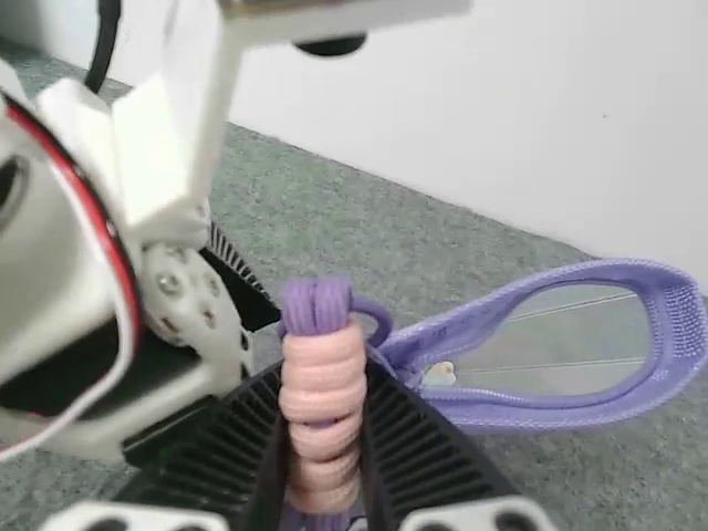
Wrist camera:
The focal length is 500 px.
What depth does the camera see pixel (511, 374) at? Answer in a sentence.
The range from the camera to pixel (511, 374) is 37 cm.
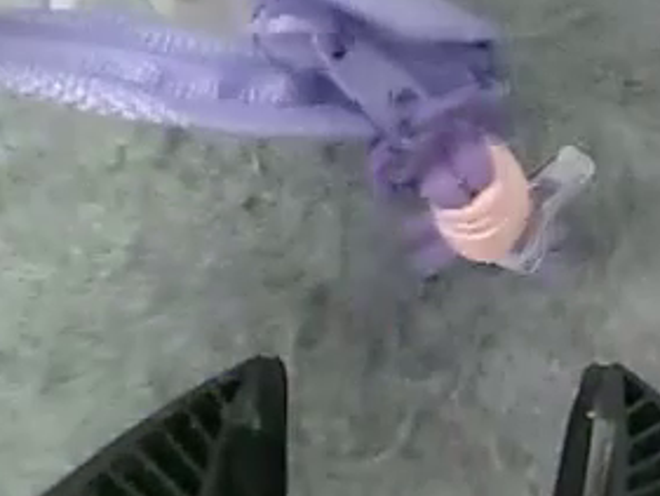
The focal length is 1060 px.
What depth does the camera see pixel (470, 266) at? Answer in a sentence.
The range from the camera to pixel (470, 266) is 31 cm.
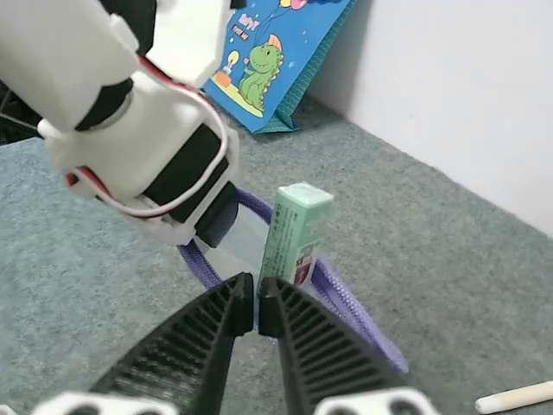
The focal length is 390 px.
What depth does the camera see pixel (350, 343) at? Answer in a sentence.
The range from the camera to pixel (350, 343) is 9 cm.
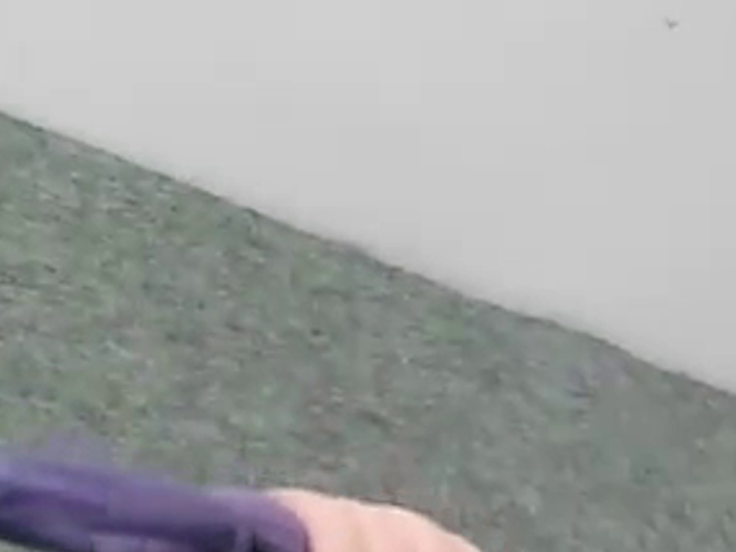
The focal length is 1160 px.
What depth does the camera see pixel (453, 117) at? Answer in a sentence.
The range from the camera to pixel (453, 117) is 45 cm.
